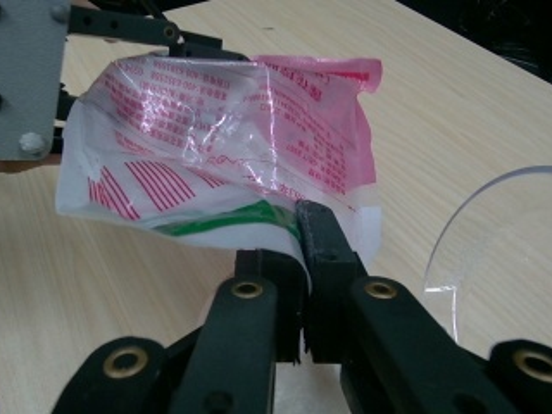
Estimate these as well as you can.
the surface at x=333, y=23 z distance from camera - 50.6 centimeters
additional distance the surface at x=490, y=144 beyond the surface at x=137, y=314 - 13.4 centimeters
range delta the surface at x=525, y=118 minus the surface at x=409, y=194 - 7.9 centimeters
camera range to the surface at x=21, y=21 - 8.4 centimeters
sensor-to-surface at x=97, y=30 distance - 14.8 centimeters
